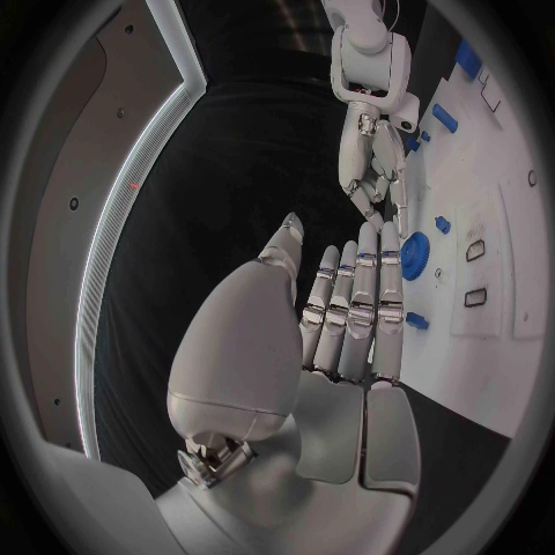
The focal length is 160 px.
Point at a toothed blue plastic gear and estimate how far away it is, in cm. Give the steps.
Pixel: (415, 253)
Opposite edges: (415, 232), (415, 278)
Size in pixels = 278 - 232 = 46 px
Physical size ≈ 5.3 cm
Depth = focal length * physical size / size in pixels = 160 * 5.3 / 46 = 18.4 cm
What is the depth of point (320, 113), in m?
0.755
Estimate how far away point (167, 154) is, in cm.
85.5
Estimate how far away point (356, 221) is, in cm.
67.5
